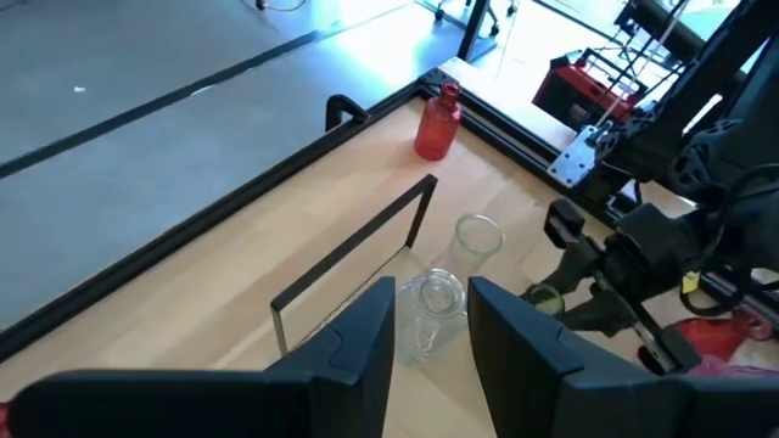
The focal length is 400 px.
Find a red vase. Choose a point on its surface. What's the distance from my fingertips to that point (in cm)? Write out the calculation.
Where the fingertips would meet: at (429, 291), depth: about 11.0 cm
Red vase: at (442, 114), depth: about 60.9 cm
Ahead = object depth - fingertip depth = 60.9 - 11.0 = 49.9 cm
Right of the fingertips: about 6.6 cm
Down from the fingertips: about -18.6 cm
Straight-line distance = sqrt(ahead^2 + right^2 + down^2) = sqrt(49.9^2 + 6.6^2 + (-18.6)^2) = 53.7 cm
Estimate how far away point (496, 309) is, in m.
0.083
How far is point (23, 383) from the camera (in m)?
0.386
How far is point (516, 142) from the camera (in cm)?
70.1
